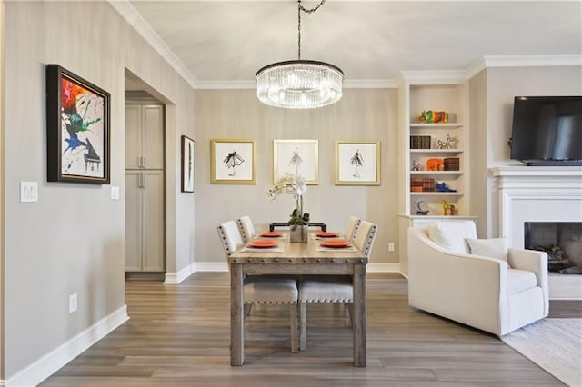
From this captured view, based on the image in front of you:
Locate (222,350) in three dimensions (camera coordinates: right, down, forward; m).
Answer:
(-0.49, 1.12, 2.49)

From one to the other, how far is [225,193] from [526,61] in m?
4.18

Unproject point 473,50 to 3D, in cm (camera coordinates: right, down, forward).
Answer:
(208, -163, 397)

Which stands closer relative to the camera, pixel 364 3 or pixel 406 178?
pixel 364 3

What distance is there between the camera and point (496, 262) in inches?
106

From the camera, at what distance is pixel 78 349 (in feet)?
7.86

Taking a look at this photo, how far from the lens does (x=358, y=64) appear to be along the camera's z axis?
14.2 ft

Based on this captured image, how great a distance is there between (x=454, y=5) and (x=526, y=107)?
69.5 inches

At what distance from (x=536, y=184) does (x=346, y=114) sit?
2.47 metres

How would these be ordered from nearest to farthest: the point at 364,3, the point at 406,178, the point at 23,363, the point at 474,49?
the point at 23,363
the point at 364,3
the point at 474,49
the point at 406,178

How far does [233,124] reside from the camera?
5047 millimetres

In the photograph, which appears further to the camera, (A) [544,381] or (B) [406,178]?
(B) [406,178]

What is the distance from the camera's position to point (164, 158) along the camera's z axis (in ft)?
14.7

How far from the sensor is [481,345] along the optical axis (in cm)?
256

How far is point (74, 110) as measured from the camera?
2.31 meters

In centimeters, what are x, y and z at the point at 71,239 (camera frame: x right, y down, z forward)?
(-147, 31, 233)

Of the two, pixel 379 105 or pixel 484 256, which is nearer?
pixel 484 256

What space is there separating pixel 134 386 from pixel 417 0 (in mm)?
3509

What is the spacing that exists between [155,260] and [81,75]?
267 cm

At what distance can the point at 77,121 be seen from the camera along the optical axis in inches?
92.4

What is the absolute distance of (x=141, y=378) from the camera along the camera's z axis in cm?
210

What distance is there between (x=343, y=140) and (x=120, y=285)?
3.36 metres

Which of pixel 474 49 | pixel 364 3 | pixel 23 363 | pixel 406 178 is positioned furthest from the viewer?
pixel 406 178
